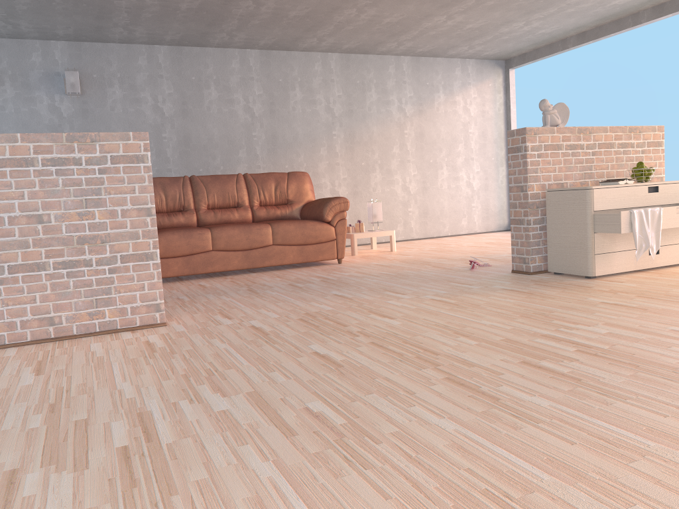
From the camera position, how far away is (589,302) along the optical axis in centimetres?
315

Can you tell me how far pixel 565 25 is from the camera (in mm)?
6831

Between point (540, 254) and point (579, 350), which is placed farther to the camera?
point (540, 254)

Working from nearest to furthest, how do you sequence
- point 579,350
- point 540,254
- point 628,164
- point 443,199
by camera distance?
1. point 579,350
2. point 540,254
3. point 628,164
4. point 443,199

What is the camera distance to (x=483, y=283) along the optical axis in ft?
13.1

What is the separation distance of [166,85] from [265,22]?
1433mm

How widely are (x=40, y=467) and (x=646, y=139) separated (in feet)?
15.4

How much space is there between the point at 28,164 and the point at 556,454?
2726 millimetres

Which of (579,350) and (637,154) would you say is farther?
(637,154)

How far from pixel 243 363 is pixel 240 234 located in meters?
3.04

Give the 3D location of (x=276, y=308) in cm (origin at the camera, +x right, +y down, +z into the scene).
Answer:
(-38, 33, 356)

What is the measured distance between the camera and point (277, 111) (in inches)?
283

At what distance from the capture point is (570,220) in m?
4.00

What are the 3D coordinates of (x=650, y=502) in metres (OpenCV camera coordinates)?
(0.62, 0.49, 1.17)

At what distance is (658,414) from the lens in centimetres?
160

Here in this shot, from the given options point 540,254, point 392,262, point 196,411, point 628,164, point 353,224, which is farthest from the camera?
point 353,224

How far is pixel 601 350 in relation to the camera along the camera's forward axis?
2.24 m

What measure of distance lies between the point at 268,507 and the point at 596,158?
4029 mm

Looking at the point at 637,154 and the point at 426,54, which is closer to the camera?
the point at 637,154

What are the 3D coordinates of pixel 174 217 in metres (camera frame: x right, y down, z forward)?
(-1.59, -0.36, 5.66)

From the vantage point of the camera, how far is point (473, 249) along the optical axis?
20.8ft

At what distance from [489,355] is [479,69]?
22.7ft

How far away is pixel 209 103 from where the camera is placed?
6853 mm
